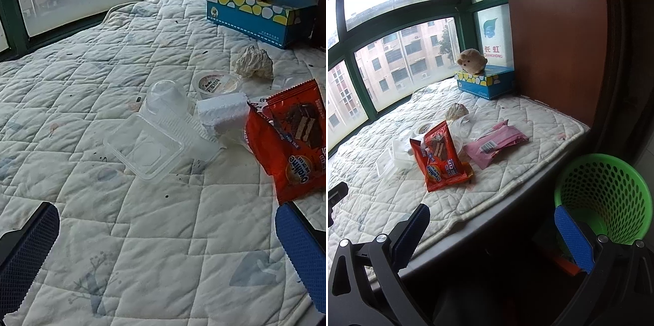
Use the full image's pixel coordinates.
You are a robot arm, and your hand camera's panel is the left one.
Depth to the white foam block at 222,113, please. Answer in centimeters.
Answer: 30 cm
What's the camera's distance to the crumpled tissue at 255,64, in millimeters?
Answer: 393 mm
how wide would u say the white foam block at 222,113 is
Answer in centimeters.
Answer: 6 cm
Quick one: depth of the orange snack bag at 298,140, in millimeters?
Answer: 257 mm
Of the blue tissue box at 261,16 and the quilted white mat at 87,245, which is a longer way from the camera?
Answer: the blue tissue box
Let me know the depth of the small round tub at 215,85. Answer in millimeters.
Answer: 379 mm
